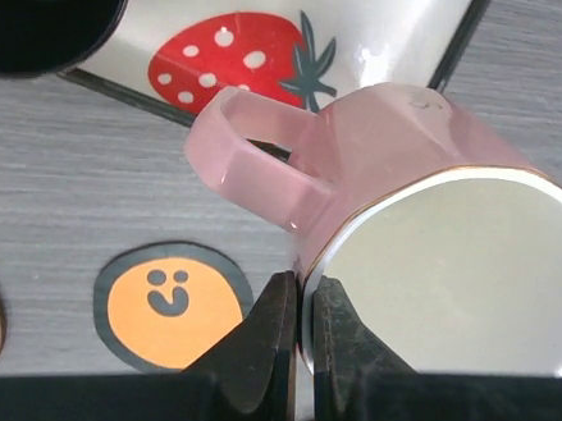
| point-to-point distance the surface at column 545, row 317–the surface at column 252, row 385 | 4.5 inches |
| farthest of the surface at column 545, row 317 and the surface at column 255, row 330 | the surface at column 545, row 317 |
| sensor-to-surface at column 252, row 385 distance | 2.9 inches |
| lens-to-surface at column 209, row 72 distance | 9.9 inches |
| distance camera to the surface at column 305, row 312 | 4.7 inches |
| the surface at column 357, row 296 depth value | 6.6 inches |
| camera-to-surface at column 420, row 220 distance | 6.7 inches |
